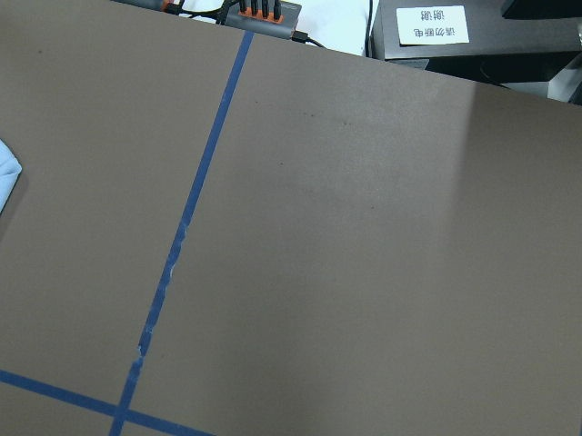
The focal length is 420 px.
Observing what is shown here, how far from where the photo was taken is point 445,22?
1.613 ft

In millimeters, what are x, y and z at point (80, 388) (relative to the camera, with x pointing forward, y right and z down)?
(384, -194, 158)

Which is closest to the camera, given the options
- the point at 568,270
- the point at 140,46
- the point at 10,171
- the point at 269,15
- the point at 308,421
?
the point at 308,421

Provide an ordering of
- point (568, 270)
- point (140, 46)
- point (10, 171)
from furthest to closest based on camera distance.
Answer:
point (140, 46) > point (10, 171) > point (568, 270)

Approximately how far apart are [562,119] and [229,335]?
39.9 cm

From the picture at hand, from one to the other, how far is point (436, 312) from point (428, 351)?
0.119ft

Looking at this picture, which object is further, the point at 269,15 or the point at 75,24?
the point at 269,15

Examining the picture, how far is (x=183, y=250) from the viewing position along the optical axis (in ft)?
1.343

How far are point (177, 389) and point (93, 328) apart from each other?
99mm

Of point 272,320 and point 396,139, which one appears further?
point 396,139

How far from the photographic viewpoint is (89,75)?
45.2cm

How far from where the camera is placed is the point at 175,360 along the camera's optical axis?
388 mm

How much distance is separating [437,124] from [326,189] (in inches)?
5.26

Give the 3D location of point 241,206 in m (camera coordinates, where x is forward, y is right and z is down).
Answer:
(0.417, -0.050, -0.010)

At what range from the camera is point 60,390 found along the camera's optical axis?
0.384 metres

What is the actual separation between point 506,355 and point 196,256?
303mm

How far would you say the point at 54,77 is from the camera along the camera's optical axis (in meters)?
0.452

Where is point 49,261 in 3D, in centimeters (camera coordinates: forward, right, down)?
(41.0, -23.7, 4.4)

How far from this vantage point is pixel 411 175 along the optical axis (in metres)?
0.421

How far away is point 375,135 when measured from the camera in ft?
1.413

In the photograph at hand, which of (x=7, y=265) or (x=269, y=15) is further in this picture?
(x=269, y=15)

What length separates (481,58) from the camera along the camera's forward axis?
1.610 feet

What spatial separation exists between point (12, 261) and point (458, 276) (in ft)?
1.420
